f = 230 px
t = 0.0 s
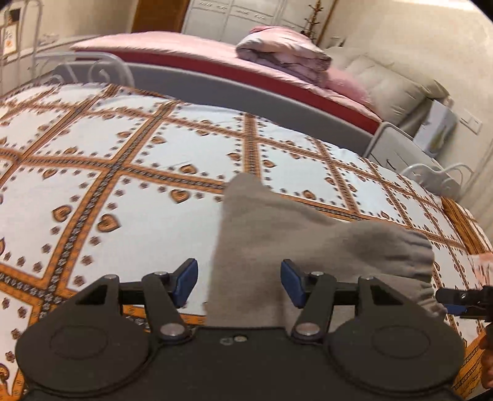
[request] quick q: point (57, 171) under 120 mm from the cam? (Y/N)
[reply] N
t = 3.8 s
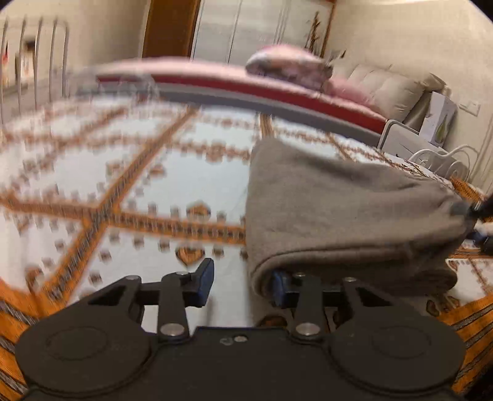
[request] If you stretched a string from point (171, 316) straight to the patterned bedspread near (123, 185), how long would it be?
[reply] 239 mm
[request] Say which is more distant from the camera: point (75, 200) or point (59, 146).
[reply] Point (59, 146) sits farther back.
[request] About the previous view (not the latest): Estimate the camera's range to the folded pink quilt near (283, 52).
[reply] 1051 mm, roughly.
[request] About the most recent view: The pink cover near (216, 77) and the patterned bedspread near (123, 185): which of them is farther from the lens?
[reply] The pink cover.
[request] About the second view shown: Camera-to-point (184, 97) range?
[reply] I'd estimate 1076 mm.
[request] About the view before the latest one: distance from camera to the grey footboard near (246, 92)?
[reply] 1002 mm from the camera.
